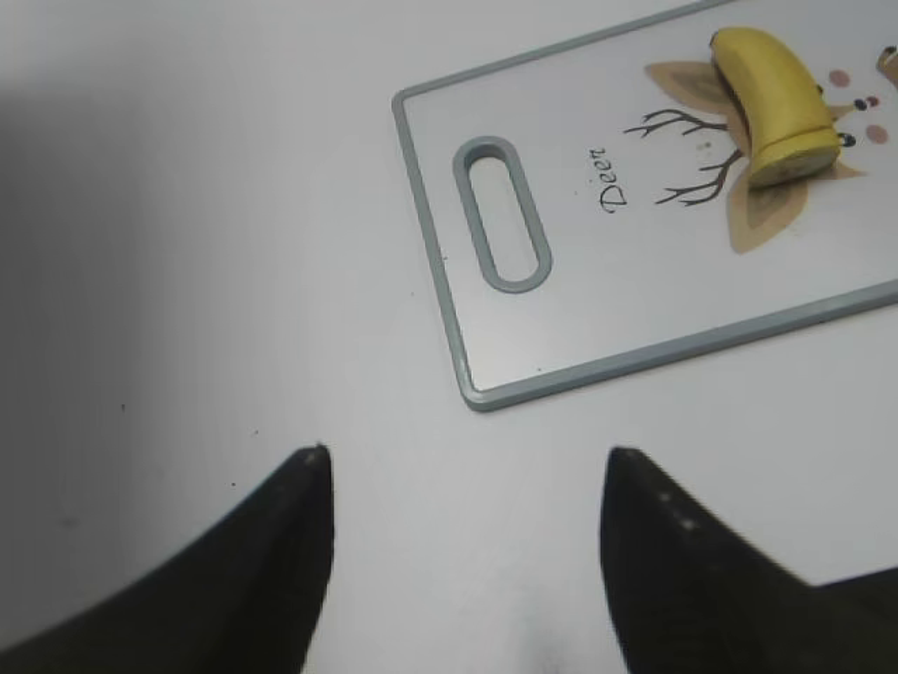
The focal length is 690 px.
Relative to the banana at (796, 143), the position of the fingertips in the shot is lower.
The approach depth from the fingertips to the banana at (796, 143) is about 0.267 m.
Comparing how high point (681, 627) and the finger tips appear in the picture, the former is lower.
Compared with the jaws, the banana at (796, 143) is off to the right.
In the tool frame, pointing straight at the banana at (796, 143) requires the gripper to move up.
